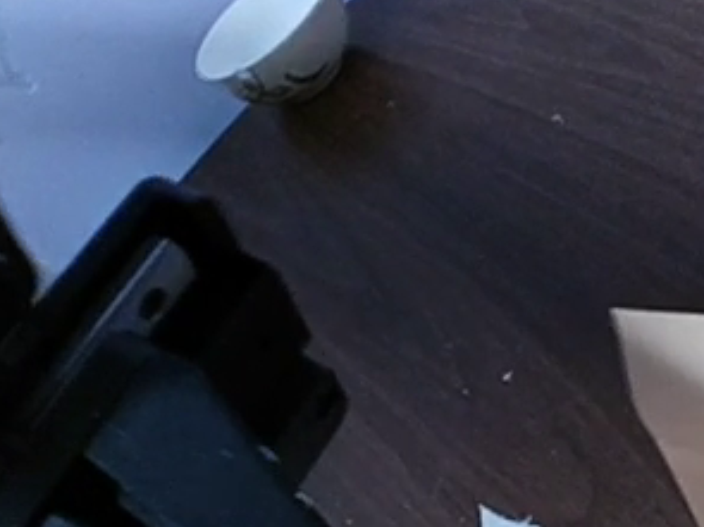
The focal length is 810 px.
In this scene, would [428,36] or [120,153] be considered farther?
[120,153]

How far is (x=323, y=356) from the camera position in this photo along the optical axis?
16.85 inches

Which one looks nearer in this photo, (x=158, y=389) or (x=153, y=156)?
(x=158, y=389)

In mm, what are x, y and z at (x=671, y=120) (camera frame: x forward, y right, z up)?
(373, 155, 73)

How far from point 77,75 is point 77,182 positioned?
90 millimetres

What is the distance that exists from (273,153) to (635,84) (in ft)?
0.870

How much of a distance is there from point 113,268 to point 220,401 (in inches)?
1.37

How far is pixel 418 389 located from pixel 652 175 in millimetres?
150

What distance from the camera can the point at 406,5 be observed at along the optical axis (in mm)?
578

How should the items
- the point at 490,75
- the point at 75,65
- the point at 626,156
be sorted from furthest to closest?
1. the point at 75,65
2. the point at 490,75
3. the point at 626,156

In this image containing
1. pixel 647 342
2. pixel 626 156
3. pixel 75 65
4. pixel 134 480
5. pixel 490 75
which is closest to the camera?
pixel 134 480

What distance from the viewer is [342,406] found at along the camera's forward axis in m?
0.170

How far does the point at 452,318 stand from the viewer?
15.32 inches

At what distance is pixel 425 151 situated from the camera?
0.469m

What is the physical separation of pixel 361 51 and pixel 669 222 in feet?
0.995

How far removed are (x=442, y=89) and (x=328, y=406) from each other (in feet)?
1.180

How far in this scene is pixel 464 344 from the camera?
37.5cm

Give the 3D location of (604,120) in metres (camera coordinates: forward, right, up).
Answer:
(0.399, 0.128, 0.075)

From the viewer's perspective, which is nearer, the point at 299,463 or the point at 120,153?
the point at 299,463

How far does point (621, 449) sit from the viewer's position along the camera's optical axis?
29.8 cm

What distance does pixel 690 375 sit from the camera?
165mm

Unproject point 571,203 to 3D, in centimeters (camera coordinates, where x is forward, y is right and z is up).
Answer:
(38.2, 10.6, 3.0)

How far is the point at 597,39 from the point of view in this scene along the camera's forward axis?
438mm
